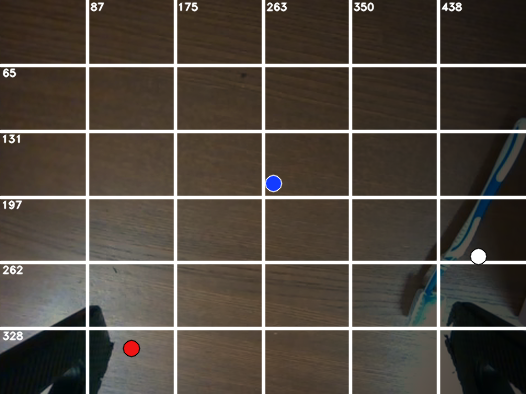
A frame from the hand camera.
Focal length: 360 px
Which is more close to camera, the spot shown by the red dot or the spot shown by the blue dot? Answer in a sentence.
Comparing the spot shown by the red dot with the spot shown by the blue dot, the nearer to the camera is the spot shown by the blue dot.
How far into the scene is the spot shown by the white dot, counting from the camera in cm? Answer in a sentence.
The photo places the spot shown by the white dot at a depth of 28.7 centimetres.
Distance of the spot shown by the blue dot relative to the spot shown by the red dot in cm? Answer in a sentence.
distance from the spot shown by the red dot to the spot shown by the blue dot is roughly 21.4 centimetres
